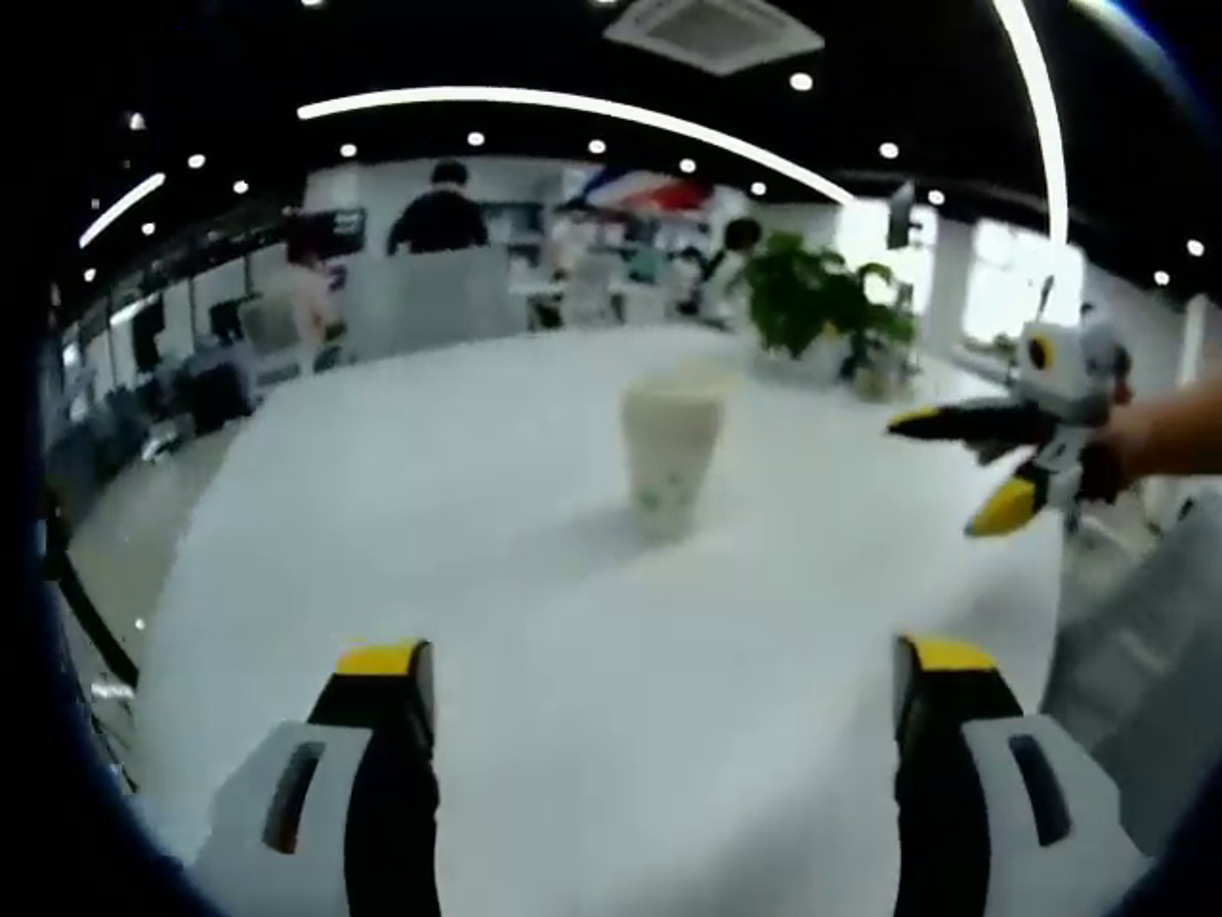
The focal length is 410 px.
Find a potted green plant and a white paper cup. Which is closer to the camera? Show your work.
Potted green plant: at (821, 297), depth: about 64.9 cm
White paper cup: at (669, 451), depth: about 27.7 cm
Compare the depths: 27.7 < 64.9
Closer to the camera: white paper cup
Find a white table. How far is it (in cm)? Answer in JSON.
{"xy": [573, 631], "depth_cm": 23.1}
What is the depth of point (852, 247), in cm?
471.0
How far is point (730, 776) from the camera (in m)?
0.153
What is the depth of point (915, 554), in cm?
30.8
